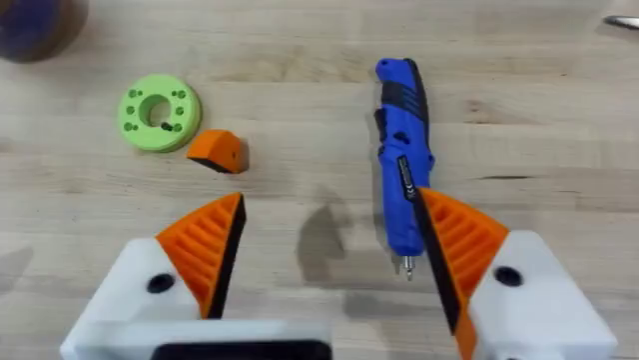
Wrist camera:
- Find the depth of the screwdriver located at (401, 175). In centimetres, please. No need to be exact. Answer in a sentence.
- In this image, the depth of the screwdriver located at (401, 175) is roughly 35 cm.
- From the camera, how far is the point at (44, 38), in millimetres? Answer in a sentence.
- From where the picture was taken, the point at (44, 38) is about 425 mm away.
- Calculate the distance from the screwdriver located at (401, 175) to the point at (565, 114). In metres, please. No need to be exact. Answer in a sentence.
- The segment joining the screwdriver located at (401, 175) and the point at (565, 114) has a length of 0.20 m.
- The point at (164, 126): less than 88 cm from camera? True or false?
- True
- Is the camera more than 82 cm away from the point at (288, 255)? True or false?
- False
